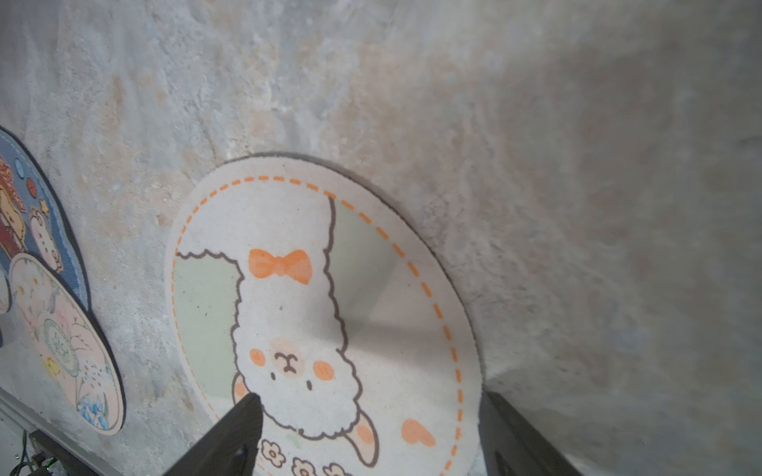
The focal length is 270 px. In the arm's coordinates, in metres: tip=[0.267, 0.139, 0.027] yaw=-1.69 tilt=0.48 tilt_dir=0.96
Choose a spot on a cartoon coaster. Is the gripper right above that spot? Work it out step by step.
Cartoon coaster: at (318, 314)
Where the gripper would land: (389, 370)
Offset right in the image ~ -0.033 m
Offset up in the image ~ 0.017 m
Image right, in the arm's axes = (cos(yaw), sin(yaw)) = (cos(-1.69), sin(-1.69)) = (-0.119, -0.993)
Image up, in the arm's axes = (-sin(yaw), cos(yaw)) = (0.993, -0.119)
Move = offset right * image right + offset up * image up = -0.033 * (-0.119, -0.993) + 0.017 * (0.993, -0.119) = (0.021, 0.031) m
New position = tip + move = (0.267, 0.139) + (0.021, 0.031) = (0.288, 0.170) m
Length of the move = sqrt(0.021**2 + 0.031**2) = 0.037 m
Lined up (within 0.02 m)? 0.037 >= 0.02, so no
